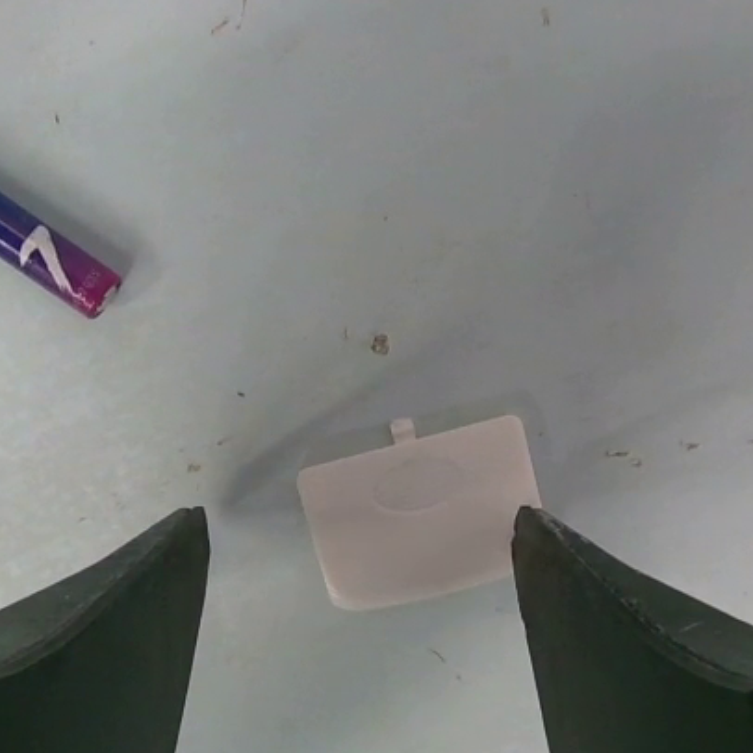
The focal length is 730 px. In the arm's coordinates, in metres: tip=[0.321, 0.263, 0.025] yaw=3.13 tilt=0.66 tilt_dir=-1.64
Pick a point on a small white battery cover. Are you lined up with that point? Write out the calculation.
Small white battery cover: pixel (412, 516)
Spot straight below the gripper: (357, 505)
Gap right in the image ≈ 0.013 m
Gap up in the image ≈ -0.003 m
Image right, in the arm's axes = (cos(yaw), sin(yaw)) = (cos(3.13), sin(3.13)) = (-1.000, 0.012)
Image up, in the arm's axes = (-sin(yaw), cos(yaw)) = (-0.012, -1.000)
Move = gap right · image right + gap up · image up = 0.013 · (-1.000, 0.012) + (-0.003) · (-0.012, -1.000) = (-0.013, 0.003) m
Goal = tip + move = (0.321, 0.263) + (-0.013, 0.003) = (0.308, 0.266) m
Distance to move = √((-0.013)² + 0.003²) = 0.013 m
Lined up (within 0.02 m)? 0.013 < 0.02, so yes
